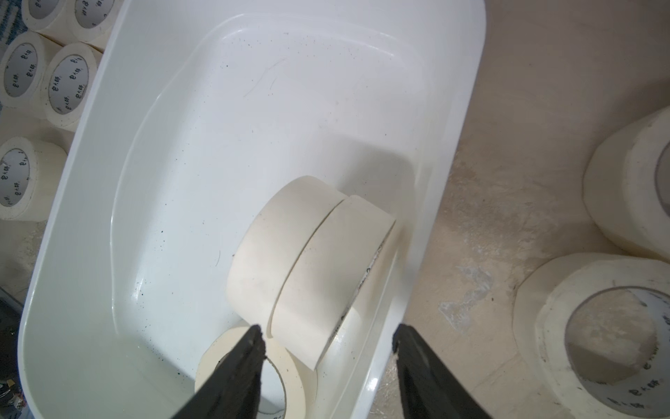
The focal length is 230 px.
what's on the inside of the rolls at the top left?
they have pale grey round centres with dark printed lettering on them.
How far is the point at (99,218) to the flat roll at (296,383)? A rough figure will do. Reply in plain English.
From the point at (99,218) to the flat roll at (296,383) it is 27 cm.
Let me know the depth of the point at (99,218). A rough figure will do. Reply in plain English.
The distance from the camera to the point at (99,218) is 26 cm.
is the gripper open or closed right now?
it's open, with a clear gap between its two dark fingers.
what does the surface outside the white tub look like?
it's a dull brownish-grey surface with some scuffs and blotchy marks.
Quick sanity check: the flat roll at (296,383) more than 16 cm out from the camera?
yes
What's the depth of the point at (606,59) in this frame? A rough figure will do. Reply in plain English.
Judging by eye, the point at (606,59) is 21 cm from the camera.
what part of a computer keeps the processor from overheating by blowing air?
the cooling fan
